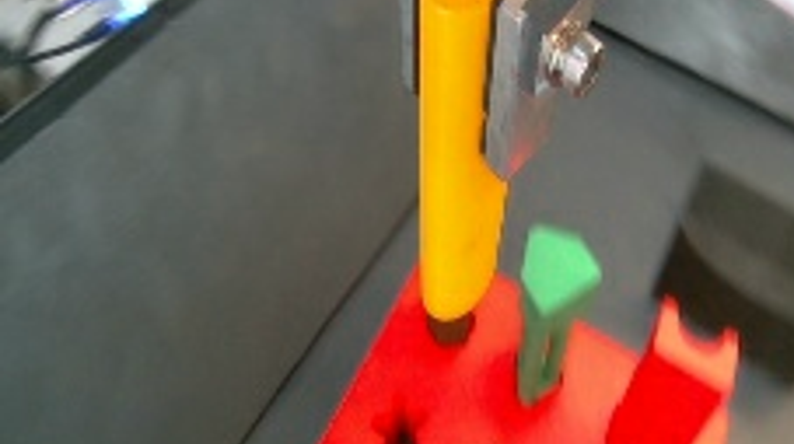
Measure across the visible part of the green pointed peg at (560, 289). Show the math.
Physical span ≈ 9.2 cm
Endpoints: (557, 380), (562, 230)
Span in pixels = √((562 − 557)² + (380 − 230)²) = 150 px
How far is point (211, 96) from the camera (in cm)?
40.0
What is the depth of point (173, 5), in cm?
38.9
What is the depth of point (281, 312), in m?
0.427
